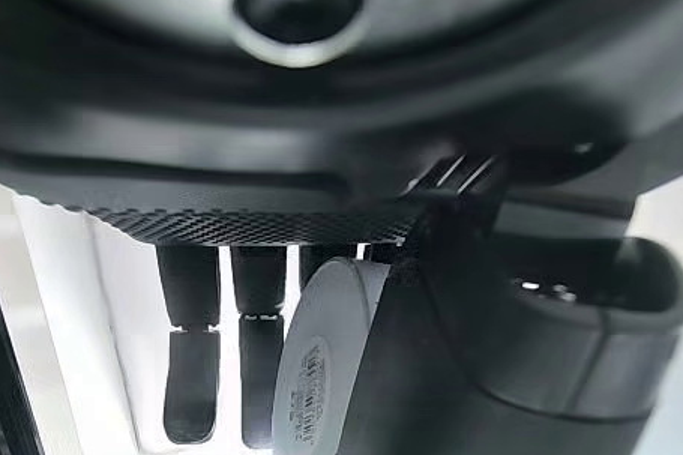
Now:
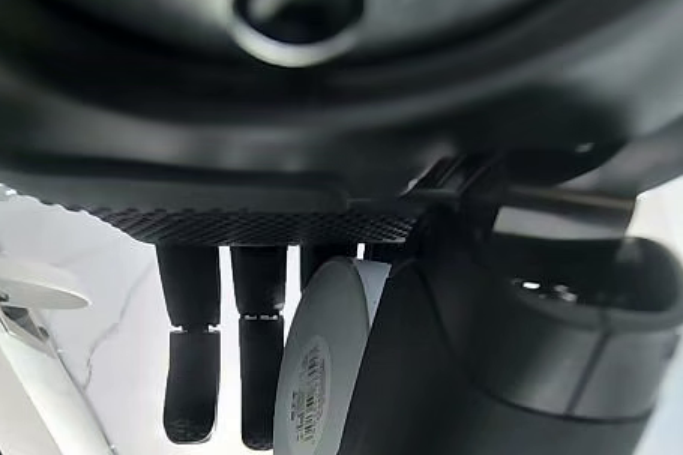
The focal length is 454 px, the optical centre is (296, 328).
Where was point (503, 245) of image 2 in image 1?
on the gripper
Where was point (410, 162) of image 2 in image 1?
on the gripper
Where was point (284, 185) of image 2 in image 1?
on the gripper
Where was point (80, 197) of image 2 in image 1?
on the gripper
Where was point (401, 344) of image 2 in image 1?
on the gripper
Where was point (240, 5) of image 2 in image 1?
on the gripper
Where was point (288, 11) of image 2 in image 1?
on the gripper
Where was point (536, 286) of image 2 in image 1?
on the gripper
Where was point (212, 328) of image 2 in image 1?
on the gripper
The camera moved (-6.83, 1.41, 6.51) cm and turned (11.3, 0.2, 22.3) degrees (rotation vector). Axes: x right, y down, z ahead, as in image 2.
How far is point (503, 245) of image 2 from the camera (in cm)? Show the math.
Match in image 1: it moves with the camera, so can't triangulate
Depth by eye ≈ 5.2 cm
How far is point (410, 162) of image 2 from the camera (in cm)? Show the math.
Match in image 1: it moves with the camera, so can't triangulate
Depth by eye ≈ 5.6 cm
